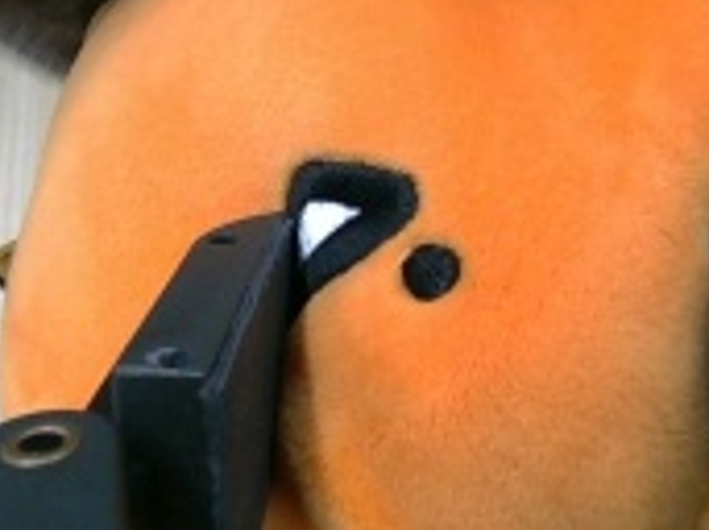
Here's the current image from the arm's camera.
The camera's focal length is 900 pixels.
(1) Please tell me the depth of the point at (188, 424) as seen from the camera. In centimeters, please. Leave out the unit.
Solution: 6.8
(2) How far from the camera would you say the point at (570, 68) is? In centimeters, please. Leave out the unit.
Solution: 8.8
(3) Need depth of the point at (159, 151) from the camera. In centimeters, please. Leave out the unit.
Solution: 9.5
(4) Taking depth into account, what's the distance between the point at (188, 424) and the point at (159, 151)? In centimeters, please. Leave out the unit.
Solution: 3.7
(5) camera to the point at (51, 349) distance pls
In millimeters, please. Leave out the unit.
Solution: 96
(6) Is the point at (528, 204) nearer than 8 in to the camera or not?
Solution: Yes
